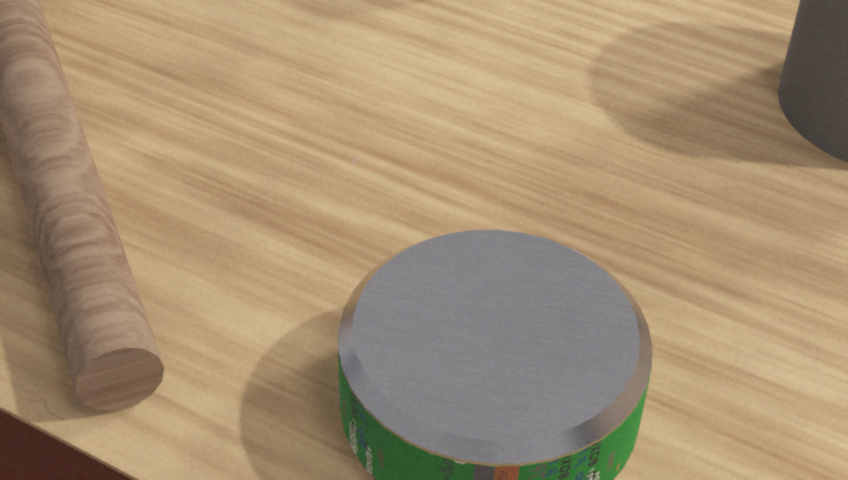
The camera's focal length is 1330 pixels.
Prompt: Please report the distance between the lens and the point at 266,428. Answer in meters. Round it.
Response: 0.37 m

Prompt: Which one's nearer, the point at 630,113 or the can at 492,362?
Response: the can at 492,362

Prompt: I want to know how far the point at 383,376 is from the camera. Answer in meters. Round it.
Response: 0.34 m

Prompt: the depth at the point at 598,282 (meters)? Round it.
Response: 0.37 m

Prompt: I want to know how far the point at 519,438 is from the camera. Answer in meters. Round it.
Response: 0.33 m

